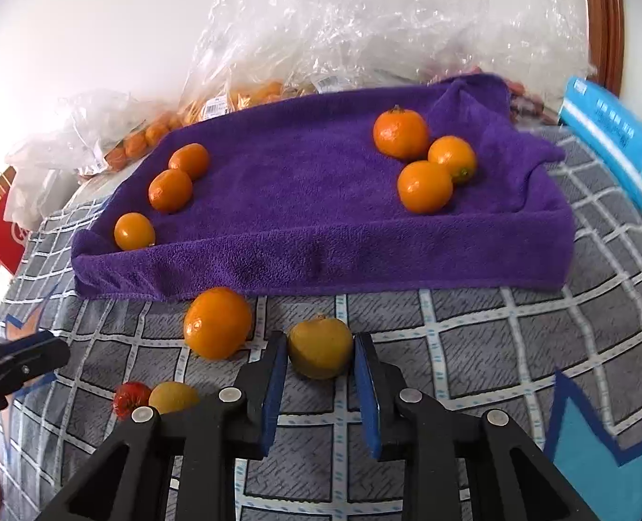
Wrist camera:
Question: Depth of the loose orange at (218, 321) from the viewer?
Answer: 13 cm

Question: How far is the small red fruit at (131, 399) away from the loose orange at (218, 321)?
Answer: 6 cm

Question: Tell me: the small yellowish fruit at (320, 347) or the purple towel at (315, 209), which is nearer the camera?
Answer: The small yellowish fruit

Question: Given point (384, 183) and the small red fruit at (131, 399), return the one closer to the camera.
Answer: The small red fruit at (131, 399)

